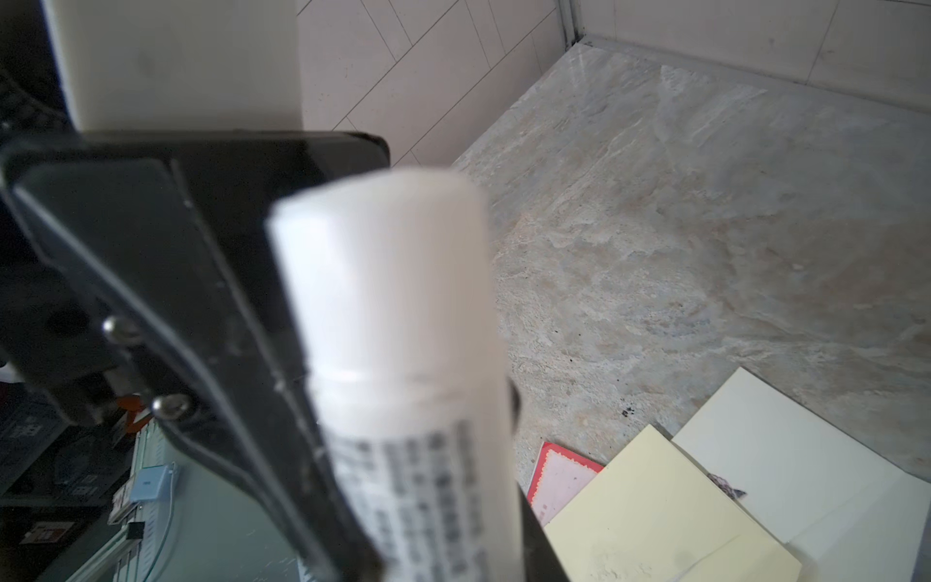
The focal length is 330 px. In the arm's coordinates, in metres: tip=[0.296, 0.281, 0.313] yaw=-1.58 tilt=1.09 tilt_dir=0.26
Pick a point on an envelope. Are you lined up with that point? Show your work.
Envelope: at (806, 495)
Where the gripper would land if lowered vertically: (586, 519)
Offset right in the picture ≈ 0.170 m
Offset up in the picture ≈ 0.012 m
Picture right, in the arm's axes = (cos(yaw), sin(yaw)) = (cos(-1.58), sin(-1.58)) = (-0.009, -1.000)
Picture up, in the arm's axes = (-sin(yaw), cos(yaw)) = (1.000, -0.009)
Move = offset right * picture right + offset up * picture up = 0.170 * (-0.009, -1.000) + 0.012 * (1.000, -0.009) = (0.010, -0.170) m
Target = tip + move = (0.296, 0.281) + (0.010, -0.170) = (0.306, 0.111) m
Distance to move = sqrt(0.010^2 + (-0.170)^2) = 0.170 m
Lined up (within 0.02 m)? 0.170 >= 0.02, so no
